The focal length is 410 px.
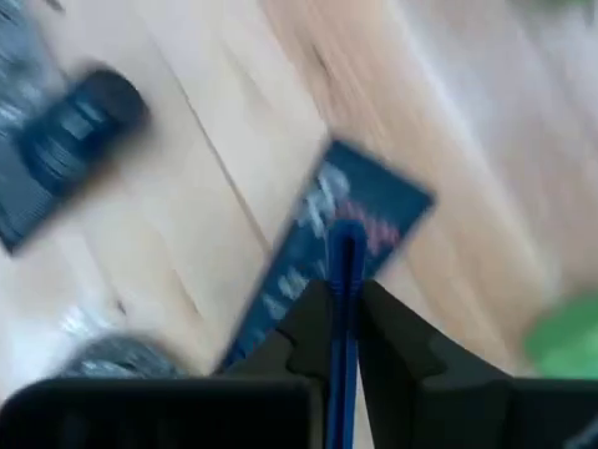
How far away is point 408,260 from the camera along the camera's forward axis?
152mm

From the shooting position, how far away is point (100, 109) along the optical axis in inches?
6.40

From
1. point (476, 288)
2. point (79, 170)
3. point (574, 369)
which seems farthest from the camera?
point (79, 170)

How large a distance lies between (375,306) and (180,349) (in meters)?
0.119

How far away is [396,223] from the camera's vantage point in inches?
5.89

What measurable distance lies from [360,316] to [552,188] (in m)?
0.095

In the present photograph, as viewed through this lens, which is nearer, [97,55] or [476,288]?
[476,288]

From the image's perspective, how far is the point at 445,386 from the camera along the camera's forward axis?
2.17 inches

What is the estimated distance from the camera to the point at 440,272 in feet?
0.490

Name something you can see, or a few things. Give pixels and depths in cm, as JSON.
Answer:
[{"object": "navy sachet", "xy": [374, 187], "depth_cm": 15.0}]

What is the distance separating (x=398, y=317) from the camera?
8.0cm

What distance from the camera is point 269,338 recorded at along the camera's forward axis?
0.234 feet

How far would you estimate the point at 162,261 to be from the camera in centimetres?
17.4

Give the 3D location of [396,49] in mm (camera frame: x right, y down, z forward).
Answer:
(36, -64, 147)

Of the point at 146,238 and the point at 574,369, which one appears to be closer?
the point at 574,369

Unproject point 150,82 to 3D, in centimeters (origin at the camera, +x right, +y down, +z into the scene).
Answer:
(-6.2, -5.9, 16.9)

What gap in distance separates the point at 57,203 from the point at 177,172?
59 mm

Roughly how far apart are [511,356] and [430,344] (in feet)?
0.327
